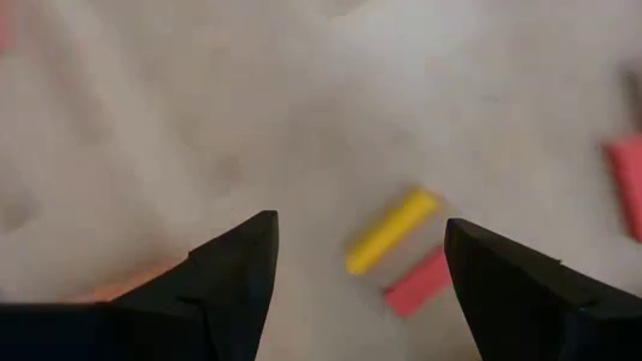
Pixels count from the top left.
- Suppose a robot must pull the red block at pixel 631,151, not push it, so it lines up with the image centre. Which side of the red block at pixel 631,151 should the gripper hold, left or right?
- Left.
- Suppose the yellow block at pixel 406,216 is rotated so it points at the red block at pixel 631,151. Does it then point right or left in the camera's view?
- Right.
